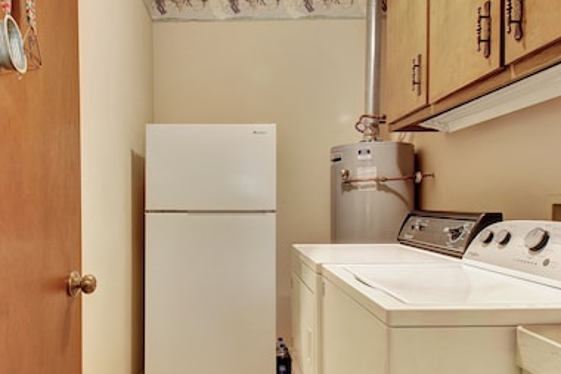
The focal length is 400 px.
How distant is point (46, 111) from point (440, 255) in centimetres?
148

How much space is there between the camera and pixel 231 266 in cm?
229

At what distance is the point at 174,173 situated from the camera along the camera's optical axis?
2267mm

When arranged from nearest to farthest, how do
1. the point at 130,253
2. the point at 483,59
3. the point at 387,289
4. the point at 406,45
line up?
the point at 387,289, the point at 483,59, the point at 406,45, the point at 130,253

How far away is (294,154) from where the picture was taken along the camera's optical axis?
296cm

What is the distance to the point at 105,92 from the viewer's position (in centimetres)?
181

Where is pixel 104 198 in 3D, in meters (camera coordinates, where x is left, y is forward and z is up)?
(0.83, 1.78, -0.06)

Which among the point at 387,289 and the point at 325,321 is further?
the point at 325,321

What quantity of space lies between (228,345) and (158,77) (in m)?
1.93

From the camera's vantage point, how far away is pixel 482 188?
186 centimetres

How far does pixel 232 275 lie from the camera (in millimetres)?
2288

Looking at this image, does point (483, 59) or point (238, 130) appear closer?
point (483, 59)

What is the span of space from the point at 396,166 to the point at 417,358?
1628 millimetres

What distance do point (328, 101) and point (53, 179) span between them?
2.39 m

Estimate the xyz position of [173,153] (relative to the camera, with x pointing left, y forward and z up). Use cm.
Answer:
(64, 228, 19)

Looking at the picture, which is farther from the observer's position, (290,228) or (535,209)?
(290,228)

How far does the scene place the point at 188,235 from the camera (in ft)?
7.44

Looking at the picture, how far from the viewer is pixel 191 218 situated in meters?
2.27

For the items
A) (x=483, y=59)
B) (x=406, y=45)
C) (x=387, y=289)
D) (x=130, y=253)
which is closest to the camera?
(x=387, y=289)

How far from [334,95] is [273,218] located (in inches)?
45.9

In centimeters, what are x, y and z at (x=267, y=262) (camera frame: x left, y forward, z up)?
(9, 232, -44)

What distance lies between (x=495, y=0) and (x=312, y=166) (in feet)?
5.96

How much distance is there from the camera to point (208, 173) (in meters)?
2.29
